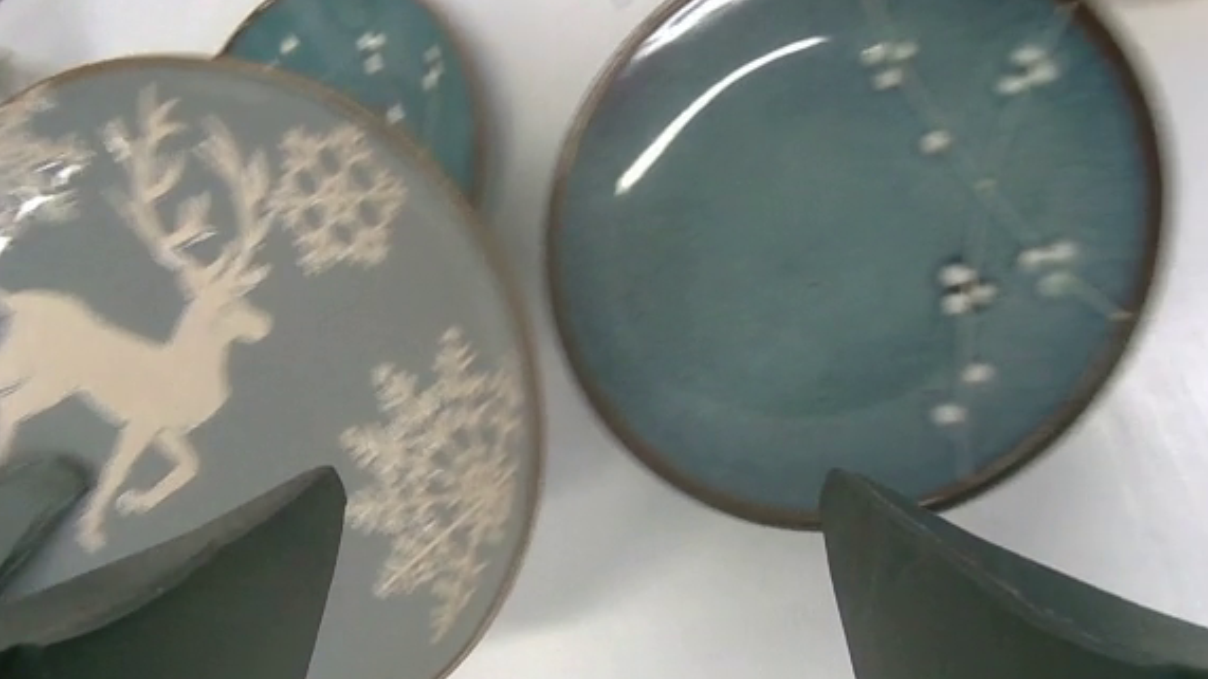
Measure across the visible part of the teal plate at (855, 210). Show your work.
Physical span ≈ 21.6 cm
Opposite edges: (548, 267), (1163, 174)
Span in the image = √((1163 − 548)² + (267 − 174)²) = 622 px
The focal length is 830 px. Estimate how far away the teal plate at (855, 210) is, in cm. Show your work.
Distance = focal length × physical span ÷ span in the image = 830 × 21.6 ÷ 622 = 28.8 cm
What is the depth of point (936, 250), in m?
0.295
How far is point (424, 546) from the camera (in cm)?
25.0
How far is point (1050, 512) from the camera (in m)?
0.291
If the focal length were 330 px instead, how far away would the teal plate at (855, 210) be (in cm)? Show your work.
Distance = focal length × physical span ÷ span in the image = 330 × 21.6 ÷ 622 = 11.5 cm
